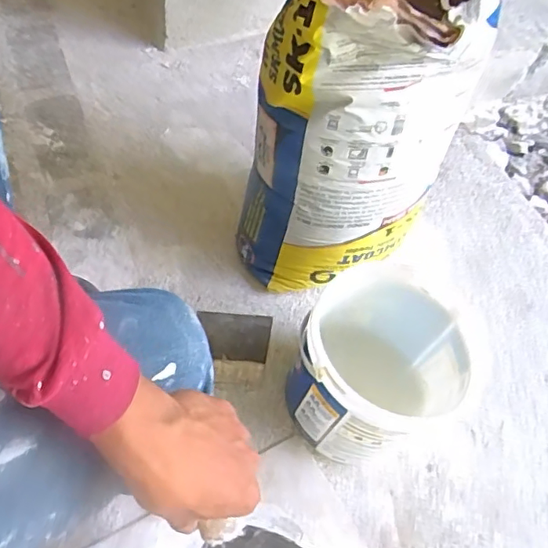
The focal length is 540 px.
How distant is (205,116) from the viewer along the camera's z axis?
3.044ft

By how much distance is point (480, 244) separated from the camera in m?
0.859

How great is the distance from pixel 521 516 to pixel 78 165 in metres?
0.779

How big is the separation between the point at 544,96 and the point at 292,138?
0.917 metres

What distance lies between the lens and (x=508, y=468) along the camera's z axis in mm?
701

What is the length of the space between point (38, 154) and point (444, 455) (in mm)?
738

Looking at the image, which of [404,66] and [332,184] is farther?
[332,184]

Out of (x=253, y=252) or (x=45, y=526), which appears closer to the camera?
(x=45, y=526)

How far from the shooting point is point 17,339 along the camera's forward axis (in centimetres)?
29.4

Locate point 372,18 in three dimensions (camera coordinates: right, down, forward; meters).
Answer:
(0.073, -0.195, 0.411)

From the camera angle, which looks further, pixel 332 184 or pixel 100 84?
pixel 100 84

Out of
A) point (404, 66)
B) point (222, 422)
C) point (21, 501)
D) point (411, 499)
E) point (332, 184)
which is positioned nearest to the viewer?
point (21, 501)

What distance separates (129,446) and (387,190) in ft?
1.340

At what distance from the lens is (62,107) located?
89.8cm

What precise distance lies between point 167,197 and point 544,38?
2.650 feet

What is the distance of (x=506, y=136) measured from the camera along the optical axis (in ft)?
4.192

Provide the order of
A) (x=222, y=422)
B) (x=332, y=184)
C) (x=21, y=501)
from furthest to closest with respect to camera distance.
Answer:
(x=332, y=184)
(x=222, y=422)
(x=21, y=501)

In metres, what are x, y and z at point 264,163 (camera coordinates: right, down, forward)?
(-0.014, -0.133, 0.637)

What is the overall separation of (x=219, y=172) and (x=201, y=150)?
5.4cm

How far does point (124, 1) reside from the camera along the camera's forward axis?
1.027m

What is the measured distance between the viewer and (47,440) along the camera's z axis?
1.177 ft

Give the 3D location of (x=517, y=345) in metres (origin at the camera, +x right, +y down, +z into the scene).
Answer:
(0.324, 0.095, 0.784)

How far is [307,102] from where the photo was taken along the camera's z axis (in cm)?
52.4
